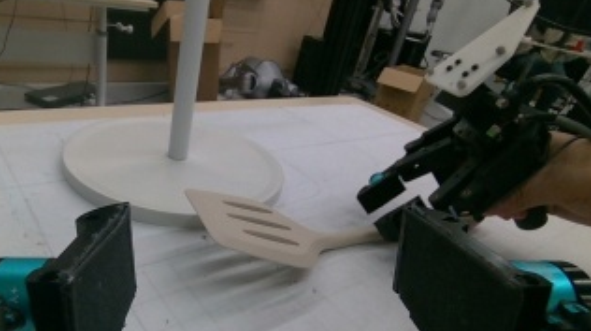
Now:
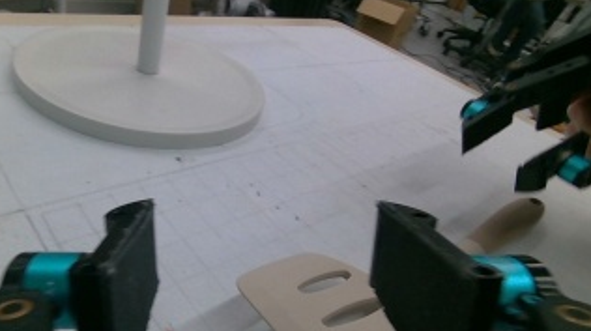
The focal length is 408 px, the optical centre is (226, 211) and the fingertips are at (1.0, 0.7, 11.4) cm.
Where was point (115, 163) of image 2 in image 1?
[147, 243]
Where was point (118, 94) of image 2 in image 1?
[151, 179]
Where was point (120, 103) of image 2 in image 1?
[153, 188]
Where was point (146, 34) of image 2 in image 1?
[177, 123]
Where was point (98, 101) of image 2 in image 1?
[133, 187]
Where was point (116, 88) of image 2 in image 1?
[150, 174]
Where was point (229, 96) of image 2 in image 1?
[250, 176]
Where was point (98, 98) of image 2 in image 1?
[133, 184]
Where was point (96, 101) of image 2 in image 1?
[132, 187]
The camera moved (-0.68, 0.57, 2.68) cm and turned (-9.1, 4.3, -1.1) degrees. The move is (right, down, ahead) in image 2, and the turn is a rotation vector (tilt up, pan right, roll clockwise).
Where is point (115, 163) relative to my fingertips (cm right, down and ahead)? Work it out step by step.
Same point in image 1: (147, 243)
Lens distortion: small
Without the rotation = (147, 243) rotated by (9.1, -4.3, 1.1) degrees = (115, 176)
Disparity in y = 176 - 163 = 13 px
Pixels from centre = 176 - 211 = -35 px
Depth = (focal length * move down - pixels from centre * move ahead) / disparity = (408 * 0.57 - (-35) * 2.68) / 13 = (232.56 - (-93.8)) / 13 = 326.36 / 13 = 25.1 cm
Right of the camera = (x - centre x) * depth / focal length = (115 - 226) * 25.1 / 408 = -6.8 cm
Down from the camera = (y - centre y) * depth / focal length = (163 - 211) * 25.1 / 408 = -3.0 cm
From the fingertips = (right, down, depth) - fingertips = (-6.8, -3.0, 25.1) - (1.0, 0.7, 11.4) = (-7.8, -3.7, 13.7) cm
Would the fingertips close on that exact spot? no
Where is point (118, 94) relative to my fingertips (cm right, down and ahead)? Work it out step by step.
Same point in image 1: (151, 179)
Lens distortion: small, but the shift is too small to rely on once the turn is undone
Depth ≈ 30.7 cm
Right of the camera = (x - centre x) * depth / focal length = (118 - 226) * 30.7 / 408 = -8.1 cm
Down from the camera = (y - centre y) * depth / focal length = (94 - 211) * 30.7 / 408 = -8.8 cm
From the fingertips = (right, down, depth) - fingertips = (-8.1, -8.8, 30.7) - (1.0, 0.7, 11.4) = (-9.1, -9.5, 19.3) cm
Would the fingertips close on that exact spot? no
